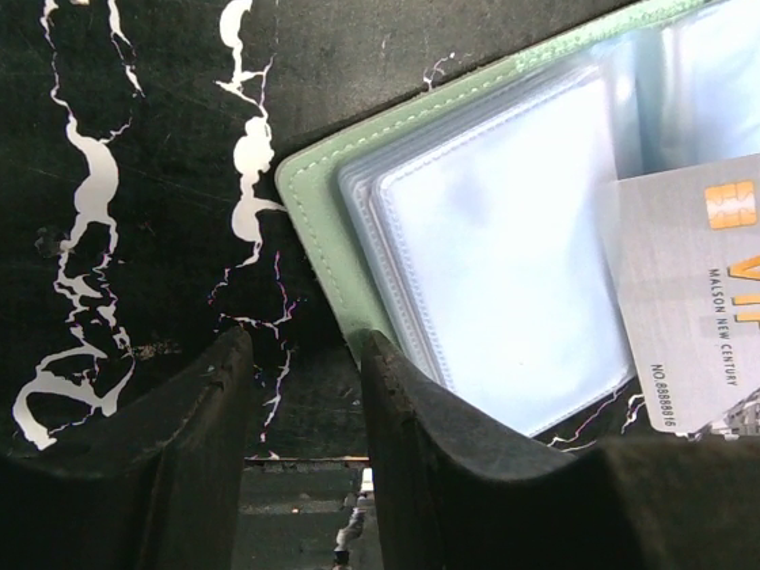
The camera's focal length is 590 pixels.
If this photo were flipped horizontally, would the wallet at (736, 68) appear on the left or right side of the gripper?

Left.

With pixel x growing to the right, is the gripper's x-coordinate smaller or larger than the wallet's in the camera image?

Smaller.

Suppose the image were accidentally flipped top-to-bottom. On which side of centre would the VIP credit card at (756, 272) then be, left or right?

Right.

